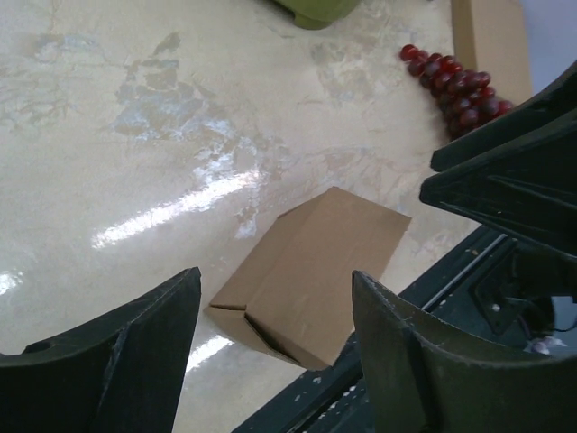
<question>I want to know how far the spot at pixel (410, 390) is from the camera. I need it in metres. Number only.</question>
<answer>0.08</answer>
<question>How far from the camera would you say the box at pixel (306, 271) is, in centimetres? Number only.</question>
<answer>22</answer>
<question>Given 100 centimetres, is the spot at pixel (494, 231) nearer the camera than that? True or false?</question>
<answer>True.</answer>
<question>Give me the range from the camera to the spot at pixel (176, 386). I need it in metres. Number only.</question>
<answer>0.11</answer>
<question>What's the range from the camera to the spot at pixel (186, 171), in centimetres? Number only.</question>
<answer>31</answer>
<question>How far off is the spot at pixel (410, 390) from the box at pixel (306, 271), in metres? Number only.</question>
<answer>0.14</answer>
